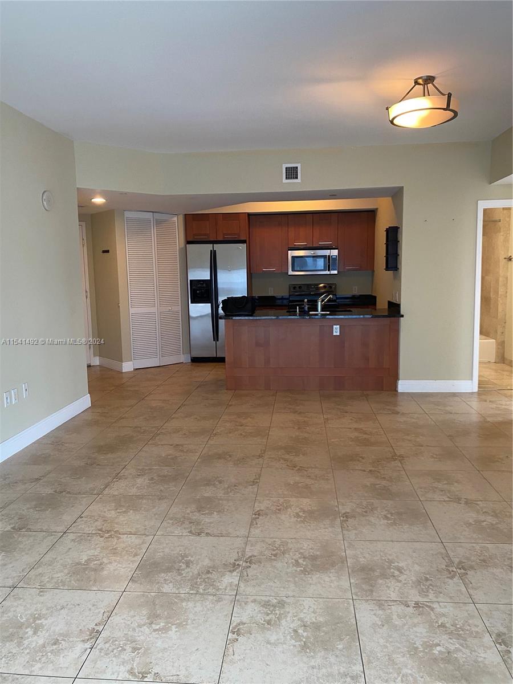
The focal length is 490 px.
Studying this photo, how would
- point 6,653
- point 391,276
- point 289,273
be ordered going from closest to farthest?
point 6,653 → point 391,276 → point 289,273

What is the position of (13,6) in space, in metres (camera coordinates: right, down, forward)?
(-1.15, -1.59, 2.30)

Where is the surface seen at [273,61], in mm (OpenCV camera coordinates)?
(103, -1714, 2973)

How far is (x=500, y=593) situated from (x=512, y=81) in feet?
10.6

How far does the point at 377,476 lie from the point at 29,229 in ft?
10.7

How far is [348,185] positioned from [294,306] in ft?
8.66

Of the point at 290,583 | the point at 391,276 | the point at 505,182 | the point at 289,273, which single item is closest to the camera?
the point at 290,583

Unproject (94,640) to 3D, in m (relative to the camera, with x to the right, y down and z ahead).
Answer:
(-0.60, 1.11, 1.80)

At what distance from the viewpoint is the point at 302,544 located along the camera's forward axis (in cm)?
241

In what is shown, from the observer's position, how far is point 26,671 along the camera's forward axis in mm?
1676

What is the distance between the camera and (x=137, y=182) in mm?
5160

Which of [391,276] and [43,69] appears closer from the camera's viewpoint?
[43,69]

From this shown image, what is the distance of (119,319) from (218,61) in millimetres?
4331

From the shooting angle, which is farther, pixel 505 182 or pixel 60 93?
pixel 505 182

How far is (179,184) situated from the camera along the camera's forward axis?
5.33m

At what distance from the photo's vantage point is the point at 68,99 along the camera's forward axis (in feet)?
11.6

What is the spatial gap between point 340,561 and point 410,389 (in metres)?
3.45

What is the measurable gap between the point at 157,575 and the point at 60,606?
1.32 ft

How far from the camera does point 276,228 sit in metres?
7.54

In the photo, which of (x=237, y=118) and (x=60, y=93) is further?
(x=237, y=118)

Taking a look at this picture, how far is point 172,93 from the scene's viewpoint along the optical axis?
344 centimetres

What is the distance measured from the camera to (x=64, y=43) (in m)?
2.68

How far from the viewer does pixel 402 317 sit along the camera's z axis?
17.4ft
